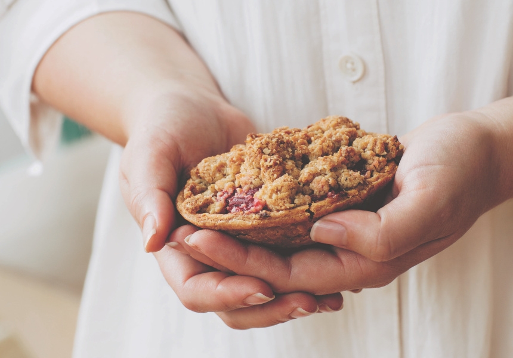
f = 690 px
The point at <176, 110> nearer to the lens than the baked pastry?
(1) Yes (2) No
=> (2) No
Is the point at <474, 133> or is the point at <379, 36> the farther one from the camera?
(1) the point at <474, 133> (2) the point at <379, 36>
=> (2) the point at <379, 36>
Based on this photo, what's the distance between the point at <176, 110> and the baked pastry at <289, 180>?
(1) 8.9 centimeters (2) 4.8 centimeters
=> (1) 8.9 centimeters
